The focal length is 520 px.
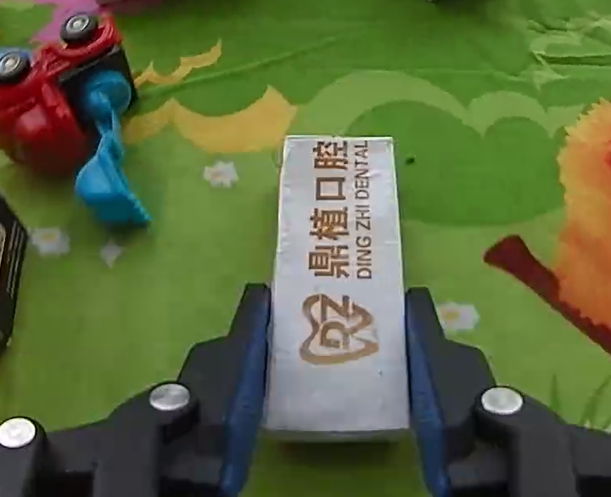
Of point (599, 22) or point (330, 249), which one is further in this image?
point (599, 22)

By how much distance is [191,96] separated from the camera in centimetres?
17.4

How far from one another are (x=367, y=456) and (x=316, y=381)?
25 millimetres

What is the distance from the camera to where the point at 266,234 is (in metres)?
0.146

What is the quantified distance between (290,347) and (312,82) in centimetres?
10.1

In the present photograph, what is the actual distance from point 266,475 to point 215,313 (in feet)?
0.143

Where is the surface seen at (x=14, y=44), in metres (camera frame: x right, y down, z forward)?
(-0.134, -0.086, 0.198)

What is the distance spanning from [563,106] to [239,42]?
0.407 ft

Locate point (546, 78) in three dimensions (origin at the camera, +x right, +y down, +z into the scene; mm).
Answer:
(89, -61, 172)

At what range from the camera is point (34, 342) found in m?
0.130

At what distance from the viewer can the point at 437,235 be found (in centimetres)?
14.4

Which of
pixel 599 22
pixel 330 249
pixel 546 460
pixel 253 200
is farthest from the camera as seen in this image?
pixel 599 22

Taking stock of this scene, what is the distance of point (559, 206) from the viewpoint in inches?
5.74

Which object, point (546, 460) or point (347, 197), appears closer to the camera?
point (546, 460)

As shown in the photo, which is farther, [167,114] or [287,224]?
[167,114]

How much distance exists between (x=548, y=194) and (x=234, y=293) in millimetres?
98

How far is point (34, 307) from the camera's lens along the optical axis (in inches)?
5.33

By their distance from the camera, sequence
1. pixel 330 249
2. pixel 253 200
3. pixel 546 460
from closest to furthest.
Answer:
pixel 546 460
pixel 330 249
pixel 253 200

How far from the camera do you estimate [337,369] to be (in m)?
0.108

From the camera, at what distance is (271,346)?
0.112 m

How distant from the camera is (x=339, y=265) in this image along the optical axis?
122 millimetres

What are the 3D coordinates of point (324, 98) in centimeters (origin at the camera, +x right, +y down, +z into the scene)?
(0.6, -5.1, 17.1)

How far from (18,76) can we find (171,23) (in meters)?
0.079
